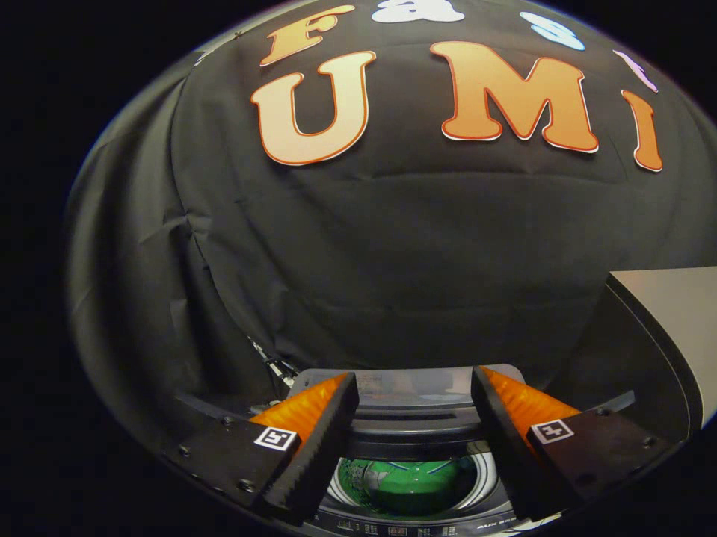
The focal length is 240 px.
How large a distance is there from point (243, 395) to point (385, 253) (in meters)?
0.79

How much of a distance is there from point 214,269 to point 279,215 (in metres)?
0.28

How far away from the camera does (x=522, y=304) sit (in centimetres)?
47.8

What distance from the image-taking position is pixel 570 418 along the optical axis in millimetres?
46

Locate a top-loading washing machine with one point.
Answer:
(414, 417)

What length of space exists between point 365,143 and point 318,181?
142 millimetres

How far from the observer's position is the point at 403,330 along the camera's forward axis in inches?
24.38

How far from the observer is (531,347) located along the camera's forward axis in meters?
0.52

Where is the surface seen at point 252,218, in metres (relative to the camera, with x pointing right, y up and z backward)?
(-0.303, 0.156, -0.611)

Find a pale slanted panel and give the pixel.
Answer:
[697, 328]

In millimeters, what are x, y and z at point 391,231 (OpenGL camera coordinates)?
(68, 92, -507)

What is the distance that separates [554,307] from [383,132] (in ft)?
2.05

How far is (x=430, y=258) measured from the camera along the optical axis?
506 mm

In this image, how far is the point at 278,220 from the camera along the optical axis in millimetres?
588

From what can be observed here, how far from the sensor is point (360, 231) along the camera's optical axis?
1.740 feet

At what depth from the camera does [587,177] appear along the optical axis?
11.48 inches

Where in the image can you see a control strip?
(407,529)

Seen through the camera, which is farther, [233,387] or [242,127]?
[233,387]

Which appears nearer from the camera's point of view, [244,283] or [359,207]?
[359,207]

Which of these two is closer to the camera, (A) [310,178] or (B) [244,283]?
(A) [310,178]
